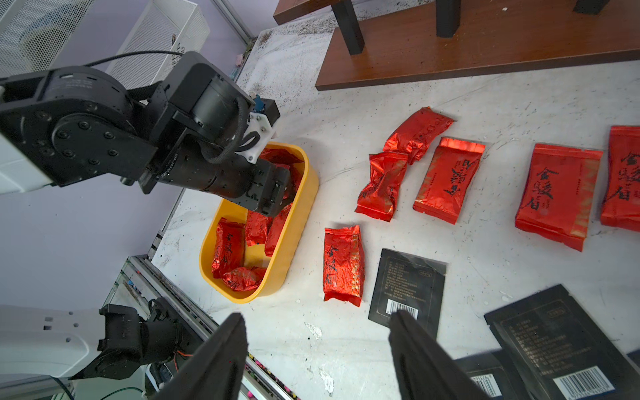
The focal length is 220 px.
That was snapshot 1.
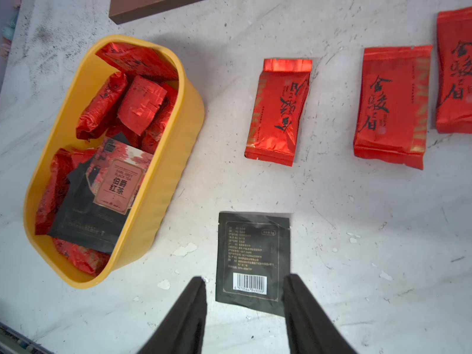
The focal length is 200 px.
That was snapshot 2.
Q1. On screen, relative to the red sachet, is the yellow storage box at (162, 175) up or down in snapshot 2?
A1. Down.

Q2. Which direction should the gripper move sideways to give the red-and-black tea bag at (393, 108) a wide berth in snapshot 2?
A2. Left.

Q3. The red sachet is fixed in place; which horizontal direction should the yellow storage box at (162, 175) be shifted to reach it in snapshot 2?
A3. Right.

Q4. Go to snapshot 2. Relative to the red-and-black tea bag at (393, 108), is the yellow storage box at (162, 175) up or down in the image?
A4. Down.

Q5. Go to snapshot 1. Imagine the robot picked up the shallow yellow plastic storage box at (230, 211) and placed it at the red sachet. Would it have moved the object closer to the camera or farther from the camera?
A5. Closer.

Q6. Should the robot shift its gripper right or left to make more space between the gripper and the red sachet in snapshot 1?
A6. Left.

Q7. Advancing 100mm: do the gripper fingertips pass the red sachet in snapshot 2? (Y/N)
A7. N.

